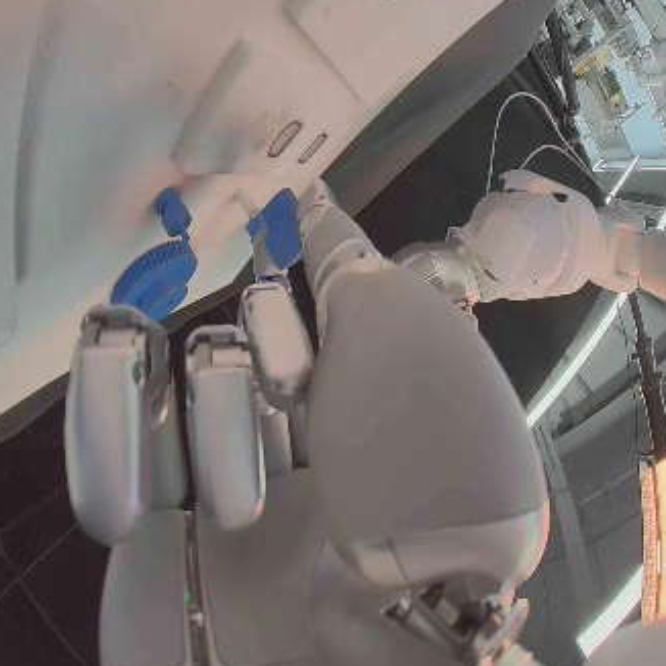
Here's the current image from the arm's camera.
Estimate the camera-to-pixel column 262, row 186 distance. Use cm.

18 centimeters

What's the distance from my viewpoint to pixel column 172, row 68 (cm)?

6 centimeters

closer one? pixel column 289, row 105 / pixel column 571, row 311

Pixel column 289, row 105

